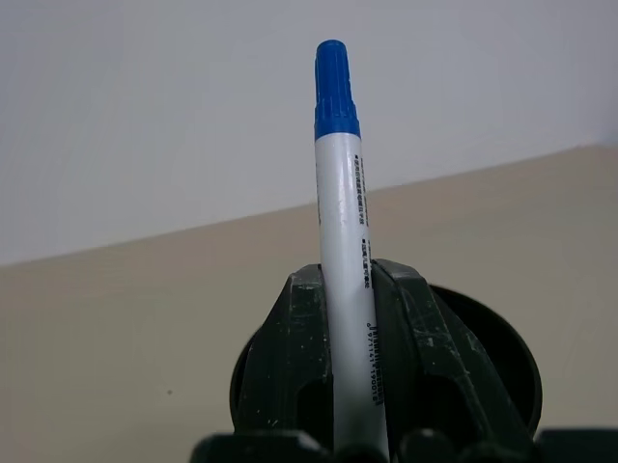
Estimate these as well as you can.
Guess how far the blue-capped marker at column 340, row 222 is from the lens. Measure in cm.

9.6 cm or so.

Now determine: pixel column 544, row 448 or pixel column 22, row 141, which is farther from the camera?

That's pixel column 22, row 141.

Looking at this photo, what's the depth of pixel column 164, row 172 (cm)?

Looks like 53.9 cm.

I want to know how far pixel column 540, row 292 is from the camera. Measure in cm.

I'd estimate 32.2 cm.

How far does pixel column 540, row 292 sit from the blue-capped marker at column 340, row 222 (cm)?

It comes to 30.0 cm.

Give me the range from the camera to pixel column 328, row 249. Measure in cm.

Its depth is about 9.4 cm.

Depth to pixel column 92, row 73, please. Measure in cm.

Its depth is about 47.2 cm.

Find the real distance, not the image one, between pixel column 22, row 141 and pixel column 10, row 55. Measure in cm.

My estimate is 10.1 cm.

